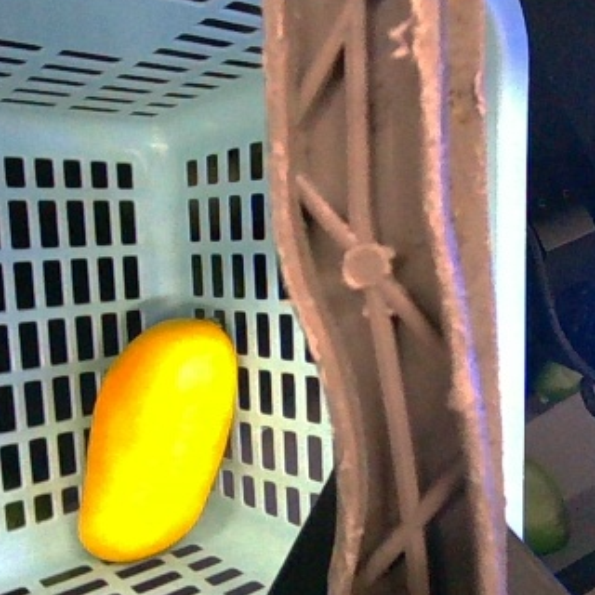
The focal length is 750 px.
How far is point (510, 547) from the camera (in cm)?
8.3
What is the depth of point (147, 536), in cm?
32.7
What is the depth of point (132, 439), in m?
0.32
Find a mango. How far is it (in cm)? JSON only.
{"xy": [158, 439], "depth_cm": 32.0}
